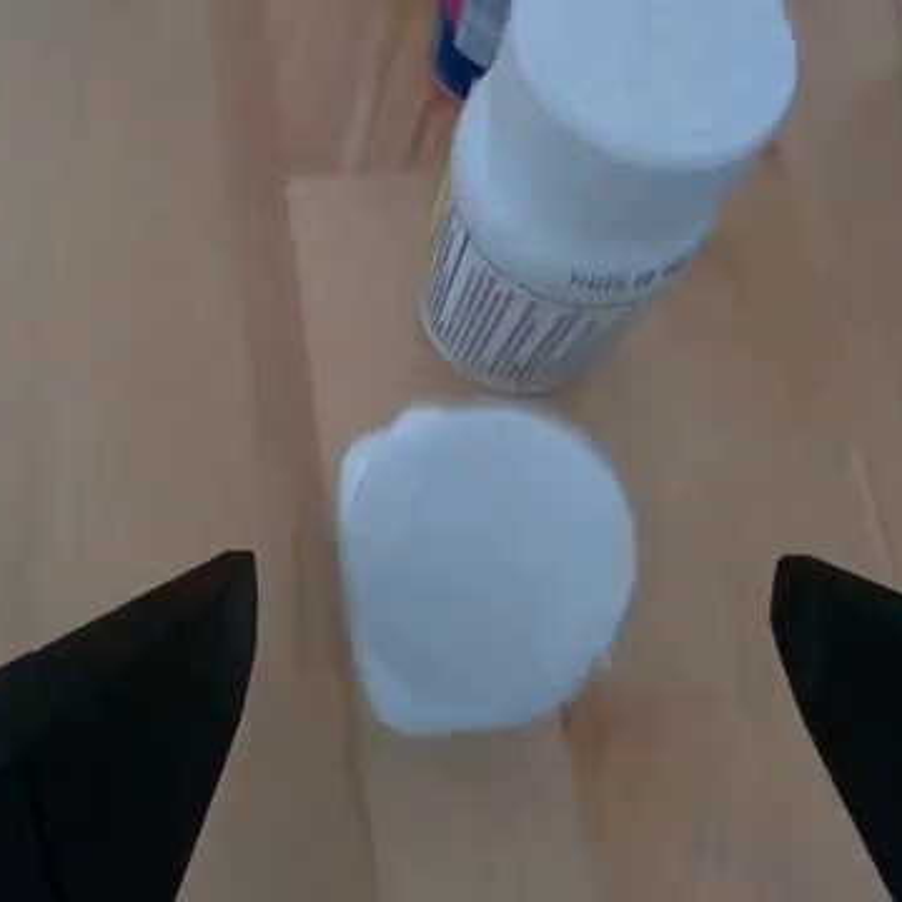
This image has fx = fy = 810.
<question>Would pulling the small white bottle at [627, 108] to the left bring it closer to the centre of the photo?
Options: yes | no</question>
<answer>yes</answer>
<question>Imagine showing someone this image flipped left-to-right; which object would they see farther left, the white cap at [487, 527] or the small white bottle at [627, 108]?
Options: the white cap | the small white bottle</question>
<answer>the small white bottle</answer>
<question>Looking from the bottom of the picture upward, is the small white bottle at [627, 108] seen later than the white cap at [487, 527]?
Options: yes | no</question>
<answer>yes</answer>
